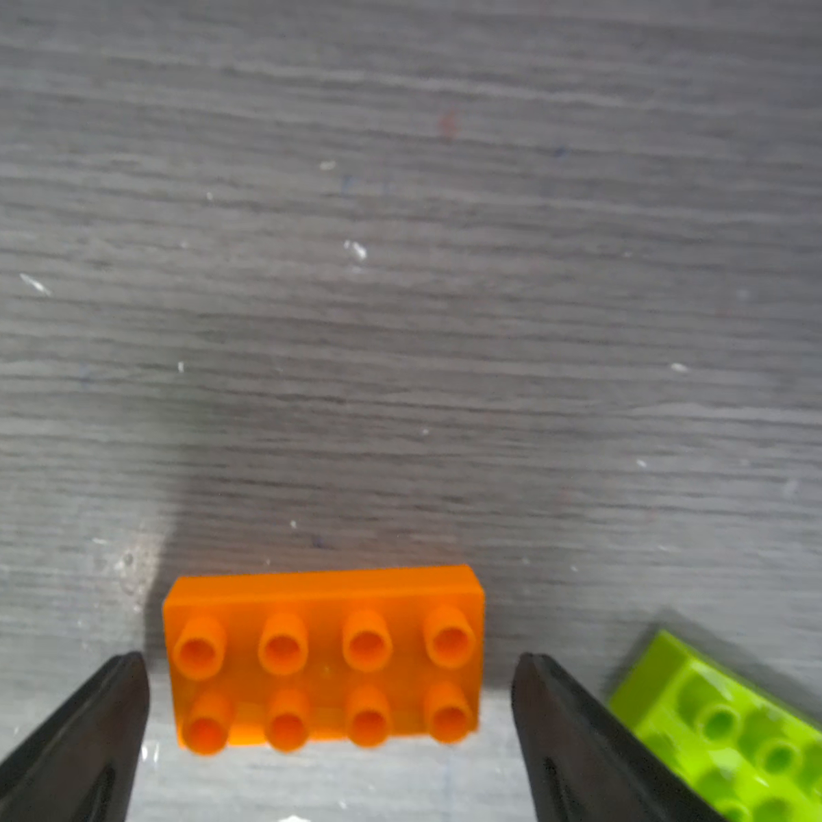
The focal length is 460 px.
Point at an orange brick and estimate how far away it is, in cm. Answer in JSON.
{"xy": [324, 666], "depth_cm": 8.9}
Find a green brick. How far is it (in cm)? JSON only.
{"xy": [760, 741], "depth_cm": 9.3}
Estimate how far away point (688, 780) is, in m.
0.096
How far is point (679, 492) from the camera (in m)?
0.095
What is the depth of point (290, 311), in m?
0.087
